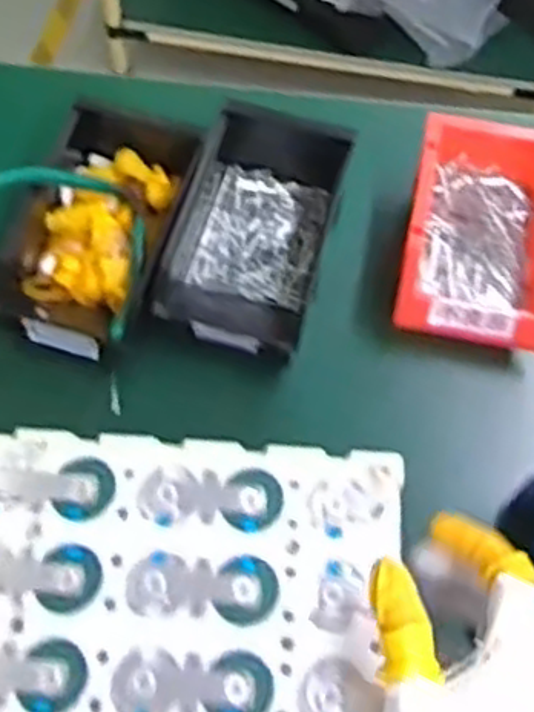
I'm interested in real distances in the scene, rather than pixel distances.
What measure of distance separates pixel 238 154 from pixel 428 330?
21.5 centimetres

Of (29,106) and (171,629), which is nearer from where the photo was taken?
(171,629)

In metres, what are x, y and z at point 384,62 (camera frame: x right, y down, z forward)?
(0.210, -0.522, 1.626)

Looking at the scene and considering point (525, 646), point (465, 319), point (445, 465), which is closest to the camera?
point (525, 646)

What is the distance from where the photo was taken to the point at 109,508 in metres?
0.501

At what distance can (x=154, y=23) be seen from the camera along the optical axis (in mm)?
1722

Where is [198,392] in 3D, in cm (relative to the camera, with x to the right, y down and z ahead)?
(-4.9, 2.4, 70.1)

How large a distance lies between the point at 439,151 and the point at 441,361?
0.521 feet

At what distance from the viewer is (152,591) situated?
19.12 inches

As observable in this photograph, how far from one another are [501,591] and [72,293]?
0.380 meters

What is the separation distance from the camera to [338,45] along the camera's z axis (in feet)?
5.459

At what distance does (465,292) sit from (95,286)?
271mm

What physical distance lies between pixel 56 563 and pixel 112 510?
0.036 meters

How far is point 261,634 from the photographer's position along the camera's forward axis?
48.0 centimetres

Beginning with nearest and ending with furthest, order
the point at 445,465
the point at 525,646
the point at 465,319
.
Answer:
the point at 525,646
the point at 465,319
the point at 445,465

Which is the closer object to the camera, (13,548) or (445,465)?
(13,548)

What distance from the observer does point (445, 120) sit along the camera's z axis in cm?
69.5

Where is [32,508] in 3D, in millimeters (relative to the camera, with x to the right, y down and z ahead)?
(-118, 75, 500)

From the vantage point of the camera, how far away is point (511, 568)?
46.3 cm

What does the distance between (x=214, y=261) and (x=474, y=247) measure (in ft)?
0.646

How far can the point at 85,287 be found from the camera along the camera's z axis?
69.7 cm

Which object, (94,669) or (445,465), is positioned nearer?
(94,669)

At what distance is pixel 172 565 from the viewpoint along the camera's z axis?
0.490 metres
